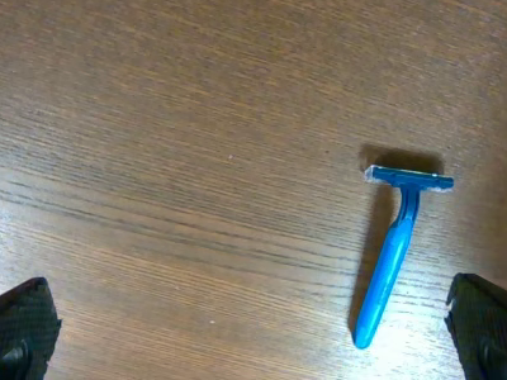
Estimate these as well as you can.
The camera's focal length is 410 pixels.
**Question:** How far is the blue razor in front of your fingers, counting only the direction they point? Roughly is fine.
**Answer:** 11 cm

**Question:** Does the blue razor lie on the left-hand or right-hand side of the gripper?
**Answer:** Right

